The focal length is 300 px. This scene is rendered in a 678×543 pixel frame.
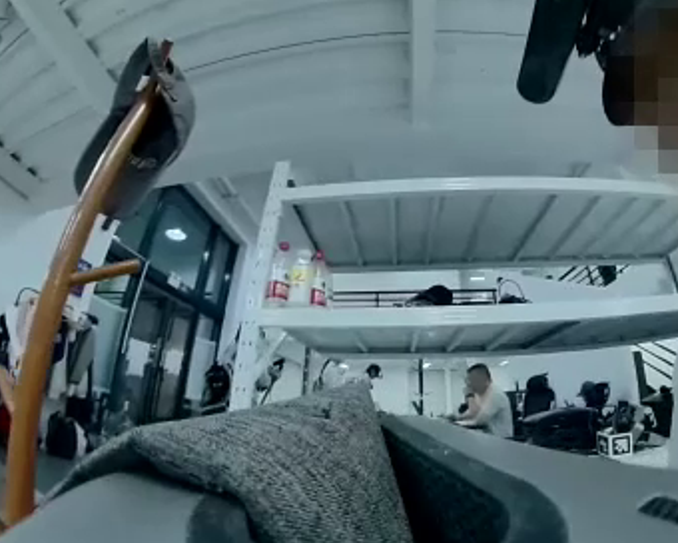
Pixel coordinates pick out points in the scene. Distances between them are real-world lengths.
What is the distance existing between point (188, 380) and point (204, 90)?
16.160 feet

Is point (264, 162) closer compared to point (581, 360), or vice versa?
point (264, 162)

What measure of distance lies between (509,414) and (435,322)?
2.02 metres

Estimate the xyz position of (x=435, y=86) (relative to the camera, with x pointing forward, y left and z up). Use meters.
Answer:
(1.542, -0.551, 1.086)

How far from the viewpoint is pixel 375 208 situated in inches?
41.01

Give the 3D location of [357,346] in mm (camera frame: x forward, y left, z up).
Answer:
(1195, -75, -304)

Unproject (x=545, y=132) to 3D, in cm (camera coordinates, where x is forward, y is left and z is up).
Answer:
(164.1, -136.4, 93.7)

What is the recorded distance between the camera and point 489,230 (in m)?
1.10

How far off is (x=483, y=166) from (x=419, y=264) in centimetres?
109.6

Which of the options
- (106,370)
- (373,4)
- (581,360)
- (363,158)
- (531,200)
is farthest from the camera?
(106,370)

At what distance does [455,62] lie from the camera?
4.573ft

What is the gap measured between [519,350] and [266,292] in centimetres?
104.9

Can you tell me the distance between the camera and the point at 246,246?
6880mm

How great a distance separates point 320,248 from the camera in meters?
1.34

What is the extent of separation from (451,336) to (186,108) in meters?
0.99

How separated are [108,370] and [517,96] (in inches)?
210.15

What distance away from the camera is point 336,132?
1892 millimetres

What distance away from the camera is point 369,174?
2.08 metres

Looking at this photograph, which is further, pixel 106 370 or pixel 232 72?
pixel 106 370

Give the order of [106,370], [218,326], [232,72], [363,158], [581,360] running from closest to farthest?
[232,72] → [363,158] → [581,360] → [106,370] → [218,326]

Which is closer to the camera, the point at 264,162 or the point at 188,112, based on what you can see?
the point at 188,112

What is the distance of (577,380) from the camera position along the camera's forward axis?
2.71 meters

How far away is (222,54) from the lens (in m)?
1.46
